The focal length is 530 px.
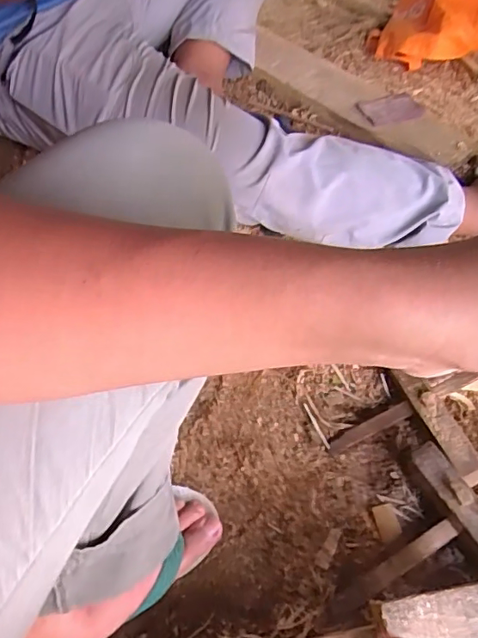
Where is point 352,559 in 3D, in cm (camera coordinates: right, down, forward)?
(11.9, 25.1, 56.2)

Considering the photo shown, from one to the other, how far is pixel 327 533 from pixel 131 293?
46.5 centimetres

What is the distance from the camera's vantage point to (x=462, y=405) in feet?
2.115

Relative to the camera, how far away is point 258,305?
0.648ft

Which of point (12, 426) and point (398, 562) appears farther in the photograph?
point (398, 562)

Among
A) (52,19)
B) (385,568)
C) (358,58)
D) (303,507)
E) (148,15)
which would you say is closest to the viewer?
(385,568)

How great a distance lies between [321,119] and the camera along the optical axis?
3.016 feet

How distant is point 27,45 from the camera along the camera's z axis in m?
0.728

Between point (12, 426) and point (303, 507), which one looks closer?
point (12, 426)

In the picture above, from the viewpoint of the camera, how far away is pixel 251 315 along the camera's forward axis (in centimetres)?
20.1

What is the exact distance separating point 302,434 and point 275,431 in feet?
0.107

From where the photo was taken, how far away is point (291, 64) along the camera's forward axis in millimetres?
987

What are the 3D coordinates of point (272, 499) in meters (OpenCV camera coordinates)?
(0.039, 0.203, 0.606)

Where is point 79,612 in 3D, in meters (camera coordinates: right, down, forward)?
(-0.134, 0.247, 0.461)

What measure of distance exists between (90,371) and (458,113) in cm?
102.8

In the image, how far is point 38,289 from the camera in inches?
8.00

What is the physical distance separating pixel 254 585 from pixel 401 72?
38.86 inches

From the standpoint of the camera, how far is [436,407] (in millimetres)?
587

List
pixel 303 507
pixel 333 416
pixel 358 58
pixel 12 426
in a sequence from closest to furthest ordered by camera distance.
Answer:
1. pixel 12 426
2. pixel 303 507
3. pixel 333 416
4. pixel 358 58

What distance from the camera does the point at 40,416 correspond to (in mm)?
263

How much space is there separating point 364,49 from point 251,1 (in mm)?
325

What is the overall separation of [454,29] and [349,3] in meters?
0.336
